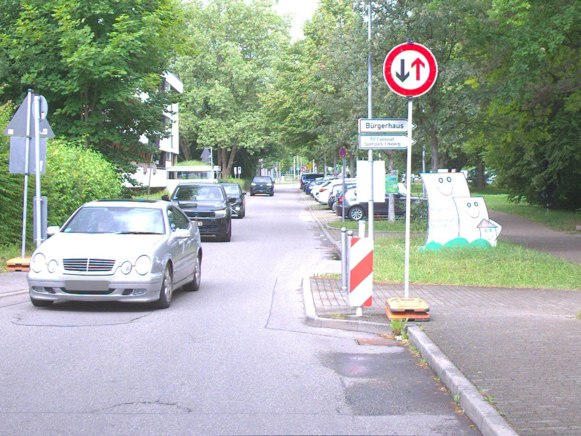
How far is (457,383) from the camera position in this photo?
30.5 ft

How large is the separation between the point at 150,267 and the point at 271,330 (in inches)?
101

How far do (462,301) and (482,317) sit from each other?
2840 millimetres

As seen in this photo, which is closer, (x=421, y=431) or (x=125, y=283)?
(x=421, y=431)

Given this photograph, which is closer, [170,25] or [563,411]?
[563,411]

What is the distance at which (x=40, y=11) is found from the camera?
36617 mm

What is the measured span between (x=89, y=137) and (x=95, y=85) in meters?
1.58

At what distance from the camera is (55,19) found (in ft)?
116

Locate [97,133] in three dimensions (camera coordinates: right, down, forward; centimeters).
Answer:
(-569, -249, 3677)

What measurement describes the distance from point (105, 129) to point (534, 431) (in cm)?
3060

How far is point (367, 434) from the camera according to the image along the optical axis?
7803 mm

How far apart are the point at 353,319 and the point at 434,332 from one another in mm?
1335

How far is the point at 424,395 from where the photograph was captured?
366 inches

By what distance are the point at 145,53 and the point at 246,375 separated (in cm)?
2862

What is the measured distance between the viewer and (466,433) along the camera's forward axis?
7906 millimetres

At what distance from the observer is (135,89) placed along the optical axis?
35553mm

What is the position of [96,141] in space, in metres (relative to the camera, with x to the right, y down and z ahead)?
(-5.72, -2.24, 36.87)

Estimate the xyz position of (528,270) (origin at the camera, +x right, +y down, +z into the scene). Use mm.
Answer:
(4312, 951, 22476)

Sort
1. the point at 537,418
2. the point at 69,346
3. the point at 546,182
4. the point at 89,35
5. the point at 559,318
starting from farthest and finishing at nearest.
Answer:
the point at 546,182 → the point at 89,35 → the point at 559,318 → the point at 69,346 → the point at 537,418

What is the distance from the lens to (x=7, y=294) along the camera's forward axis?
17.1 m

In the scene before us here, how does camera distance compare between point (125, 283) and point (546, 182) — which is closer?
point (125, 283)

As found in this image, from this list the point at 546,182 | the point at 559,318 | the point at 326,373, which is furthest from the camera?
the point at 546,182

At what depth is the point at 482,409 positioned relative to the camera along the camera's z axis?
26.7 ft
